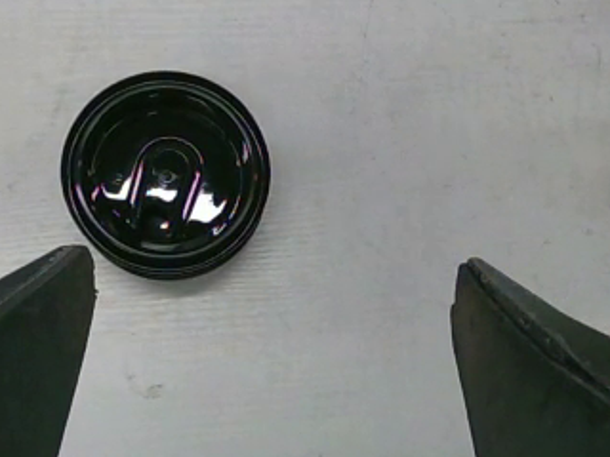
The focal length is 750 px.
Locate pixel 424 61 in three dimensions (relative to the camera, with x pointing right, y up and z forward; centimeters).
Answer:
(6.4, 8.9, 39.8)

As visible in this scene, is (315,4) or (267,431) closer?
(267,431)

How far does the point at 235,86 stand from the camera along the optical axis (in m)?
0.382

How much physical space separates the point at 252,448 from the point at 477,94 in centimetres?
21.4

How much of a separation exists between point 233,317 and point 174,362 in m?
0.035

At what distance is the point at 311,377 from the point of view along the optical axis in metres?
0.362

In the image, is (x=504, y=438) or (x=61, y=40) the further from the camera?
(x=61, y=40)

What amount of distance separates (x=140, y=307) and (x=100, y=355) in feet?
0.093

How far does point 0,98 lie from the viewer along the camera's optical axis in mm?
367

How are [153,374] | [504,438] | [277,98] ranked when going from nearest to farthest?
1. [504,438]
2. [153,374]
3. [277,98]

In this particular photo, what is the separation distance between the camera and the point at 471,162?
1.282 feet

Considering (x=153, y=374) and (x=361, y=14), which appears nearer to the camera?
(x=153, y=374)

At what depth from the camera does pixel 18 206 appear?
35.9cm

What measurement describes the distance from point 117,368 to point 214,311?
52 mm

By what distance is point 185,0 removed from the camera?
0.387 meters

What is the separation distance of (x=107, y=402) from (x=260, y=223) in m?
0.110

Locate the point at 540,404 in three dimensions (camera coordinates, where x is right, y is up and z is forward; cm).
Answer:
(3.0, -2.2, 9.6)

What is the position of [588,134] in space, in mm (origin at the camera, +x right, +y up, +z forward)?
(152, 51, 401)

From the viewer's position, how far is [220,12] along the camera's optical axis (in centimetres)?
38.8

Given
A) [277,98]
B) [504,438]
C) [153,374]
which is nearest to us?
[504,438]

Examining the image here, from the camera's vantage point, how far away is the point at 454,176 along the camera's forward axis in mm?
388

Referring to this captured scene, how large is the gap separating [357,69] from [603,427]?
1.087 feet

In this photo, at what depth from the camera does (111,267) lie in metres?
0.360
